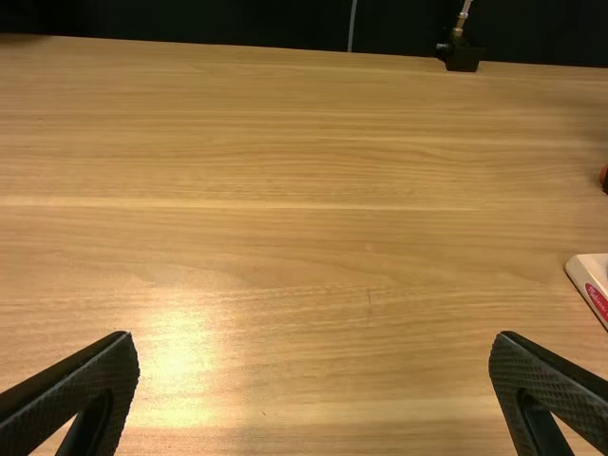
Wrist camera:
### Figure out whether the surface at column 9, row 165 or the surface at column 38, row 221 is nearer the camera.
surface at column 38, row 221

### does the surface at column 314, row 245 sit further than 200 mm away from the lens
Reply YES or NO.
YES

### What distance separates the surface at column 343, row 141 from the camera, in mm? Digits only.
386

